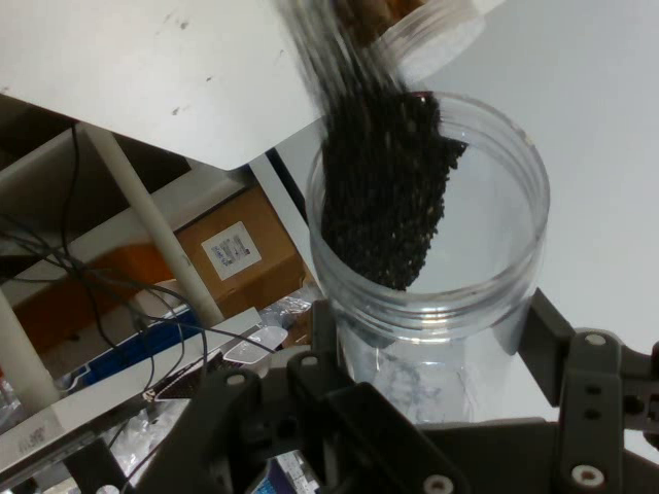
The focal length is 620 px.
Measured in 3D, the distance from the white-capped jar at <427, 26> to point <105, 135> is 38.2 inches.
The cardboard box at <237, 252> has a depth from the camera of 53.4 inches.
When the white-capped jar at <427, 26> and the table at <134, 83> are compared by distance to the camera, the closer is the white-capped jar.
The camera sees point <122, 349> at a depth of 50.8 inches.
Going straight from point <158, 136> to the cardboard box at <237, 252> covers 31.6 inches.
